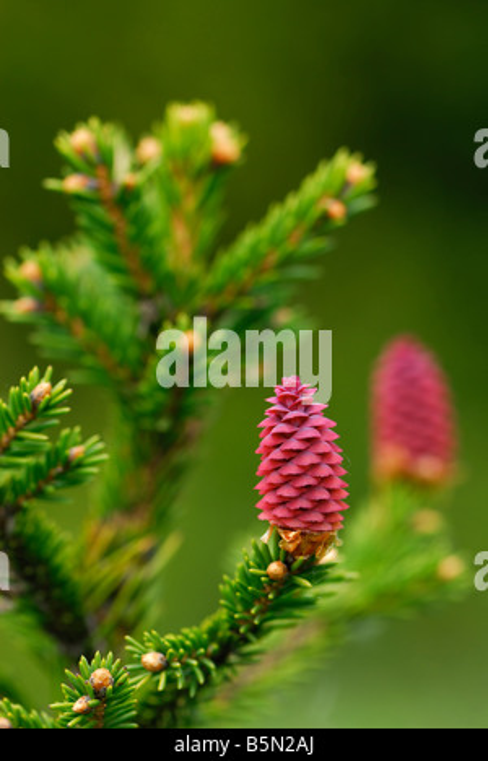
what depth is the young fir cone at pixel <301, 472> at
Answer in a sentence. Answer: The young fir cone at pixel <301, 472> lies at roughly 33.0 cm from the camera.
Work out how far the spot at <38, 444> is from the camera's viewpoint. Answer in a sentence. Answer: The picture puts the spot at <38, 444> at a depth of 35.8 cm.
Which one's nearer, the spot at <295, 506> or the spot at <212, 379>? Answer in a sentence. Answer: Of the spot at <295, 506> and the spot at <212, 379>, the shallower in depth is the spot at <295, 506>.
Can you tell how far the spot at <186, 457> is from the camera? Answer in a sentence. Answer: The picture puts the spot at <186, 457> at a depth of 45.1 cm.
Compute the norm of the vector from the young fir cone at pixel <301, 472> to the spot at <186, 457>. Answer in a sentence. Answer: The young fir cone at pixel <301, 472> and the spot at <186, 457> are 12.6 cm apart.
